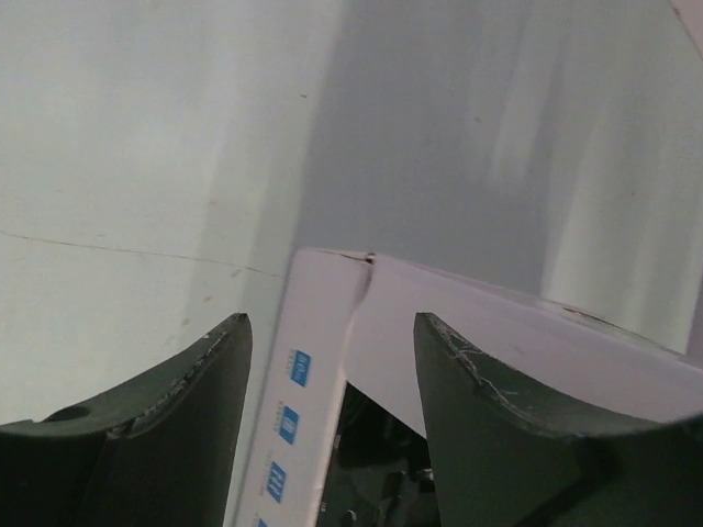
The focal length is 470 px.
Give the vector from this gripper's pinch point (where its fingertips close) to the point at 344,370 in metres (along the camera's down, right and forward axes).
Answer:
(0.029, 0.003, 0.066)

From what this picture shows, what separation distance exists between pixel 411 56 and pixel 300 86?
0.088 m

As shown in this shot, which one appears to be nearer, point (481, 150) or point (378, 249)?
point (378, 249)

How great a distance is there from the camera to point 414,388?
189mm

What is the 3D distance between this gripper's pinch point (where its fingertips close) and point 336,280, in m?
0.078

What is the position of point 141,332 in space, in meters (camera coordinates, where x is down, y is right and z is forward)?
(0.032, -0.097, 0.214)

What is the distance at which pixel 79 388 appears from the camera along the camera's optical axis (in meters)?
0.199

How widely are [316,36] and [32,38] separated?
13.5 cm

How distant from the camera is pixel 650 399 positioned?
0.456 ft

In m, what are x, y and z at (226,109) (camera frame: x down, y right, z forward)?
(-0.075, -0.061, 0.227)

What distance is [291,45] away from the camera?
245 mm

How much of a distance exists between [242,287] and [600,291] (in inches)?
16.35

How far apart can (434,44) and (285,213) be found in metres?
0.157

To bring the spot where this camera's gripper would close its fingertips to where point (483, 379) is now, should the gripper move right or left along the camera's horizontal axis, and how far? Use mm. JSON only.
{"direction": "right", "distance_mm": 32}

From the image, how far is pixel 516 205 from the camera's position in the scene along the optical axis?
1.281 feet

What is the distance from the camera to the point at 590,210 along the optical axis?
471 millimetres

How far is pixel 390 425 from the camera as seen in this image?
0.825 feet

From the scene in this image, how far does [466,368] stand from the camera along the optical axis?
0.319 feet

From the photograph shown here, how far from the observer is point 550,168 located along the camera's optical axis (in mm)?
416

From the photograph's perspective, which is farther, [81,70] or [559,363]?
[81,70]

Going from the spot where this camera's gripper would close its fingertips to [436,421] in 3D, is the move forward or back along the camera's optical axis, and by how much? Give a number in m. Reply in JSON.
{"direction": "back", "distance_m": 0.033}

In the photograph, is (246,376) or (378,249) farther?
(378,249)

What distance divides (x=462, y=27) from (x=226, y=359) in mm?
300

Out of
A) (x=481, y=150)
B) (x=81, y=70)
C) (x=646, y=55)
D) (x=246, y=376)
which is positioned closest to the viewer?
(x=246, y=376)

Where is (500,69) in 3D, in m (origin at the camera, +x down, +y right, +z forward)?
(-0.145, 0.111, 0.356)

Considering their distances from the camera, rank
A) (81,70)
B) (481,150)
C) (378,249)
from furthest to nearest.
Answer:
(481,150) > (378,249) > (81,70)

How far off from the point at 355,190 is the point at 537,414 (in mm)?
223
